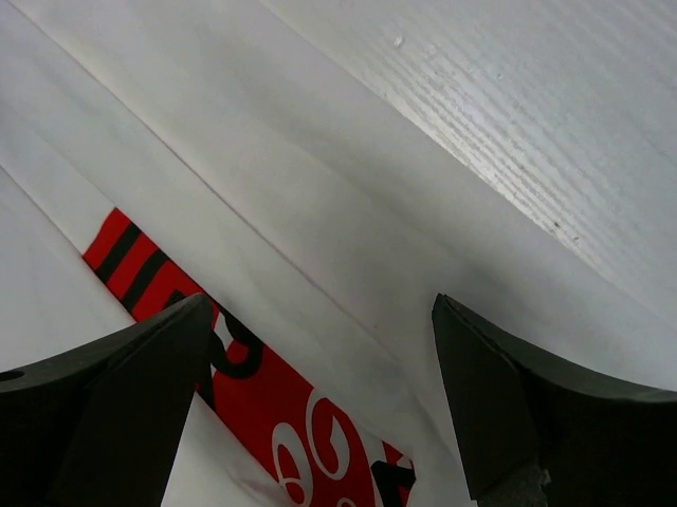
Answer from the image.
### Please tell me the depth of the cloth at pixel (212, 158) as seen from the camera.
17.4 cm

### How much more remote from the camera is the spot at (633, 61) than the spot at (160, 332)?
3.0 cm

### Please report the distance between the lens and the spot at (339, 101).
16.0 cm

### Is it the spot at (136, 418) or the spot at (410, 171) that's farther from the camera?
the spot at (410, 171)

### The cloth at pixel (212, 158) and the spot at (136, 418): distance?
11.1 cm

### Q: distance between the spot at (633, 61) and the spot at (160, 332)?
17.1 cm

